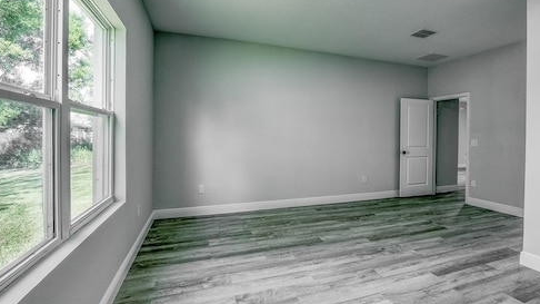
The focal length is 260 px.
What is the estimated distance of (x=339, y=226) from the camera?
11.3 ft

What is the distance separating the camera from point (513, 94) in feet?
12.0

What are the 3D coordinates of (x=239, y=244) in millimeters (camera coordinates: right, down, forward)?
(-316, 1015, 2993)

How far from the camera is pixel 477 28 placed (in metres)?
3.19

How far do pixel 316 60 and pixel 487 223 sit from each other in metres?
3.57

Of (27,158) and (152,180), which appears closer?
(27,158)

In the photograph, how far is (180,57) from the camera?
3.91 m

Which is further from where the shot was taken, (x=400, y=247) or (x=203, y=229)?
(x=203, y=229)

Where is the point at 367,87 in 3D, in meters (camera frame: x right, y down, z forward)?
(1.89, -1.24, 4.79)

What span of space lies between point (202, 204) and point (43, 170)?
2827mm

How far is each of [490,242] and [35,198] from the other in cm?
395

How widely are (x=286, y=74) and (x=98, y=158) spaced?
3015mm

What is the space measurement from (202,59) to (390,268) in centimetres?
362

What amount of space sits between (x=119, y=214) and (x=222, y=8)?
7.78 ft

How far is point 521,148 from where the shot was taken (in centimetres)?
359

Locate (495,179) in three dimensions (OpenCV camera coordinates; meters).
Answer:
(3.71, 0.46, 3.97)

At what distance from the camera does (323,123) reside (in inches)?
180

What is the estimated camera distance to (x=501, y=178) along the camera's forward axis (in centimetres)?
388

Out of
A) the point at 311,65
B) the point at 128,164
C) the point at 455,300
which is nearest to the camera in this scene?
the point at 455,300

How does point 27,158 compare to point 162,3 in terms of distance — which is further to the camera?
point 162,3

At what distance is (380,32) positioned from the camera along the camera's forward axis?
3.50 m

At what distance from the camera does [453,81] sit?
4617mm

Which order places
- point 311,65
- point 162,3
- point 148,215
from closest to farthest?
point 162,3, point 148,215, point 311,65
